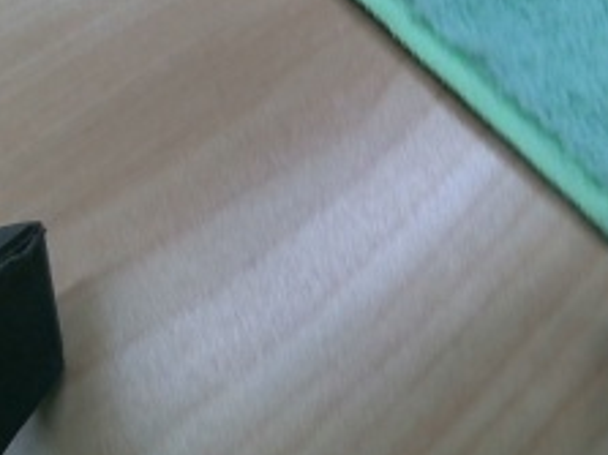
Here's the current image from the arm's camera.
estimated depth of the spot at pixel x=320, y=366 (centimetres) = 9.6
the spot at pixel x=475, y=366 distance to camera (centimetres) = 9.6
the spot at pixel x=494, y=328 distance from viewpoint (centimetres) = 9.9
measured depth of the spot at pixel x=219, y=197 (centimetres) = 10.8
